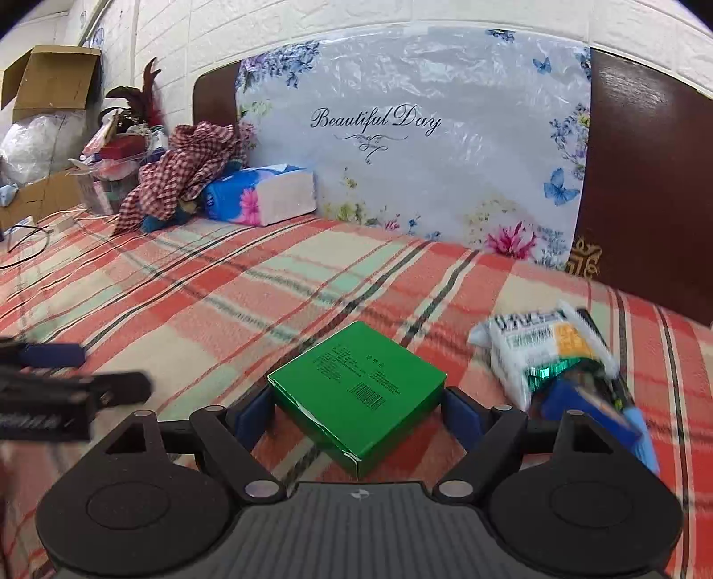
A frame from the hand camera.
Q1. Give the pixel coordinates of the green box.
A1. (359, 388)

